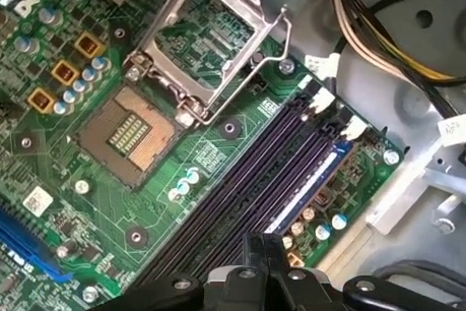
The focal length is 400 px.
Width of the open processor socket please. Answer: ~1.6 inches.
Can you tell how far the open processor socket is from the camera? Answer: ~8.2 inches.
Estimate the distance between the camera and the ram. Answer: ~7.6 inches.
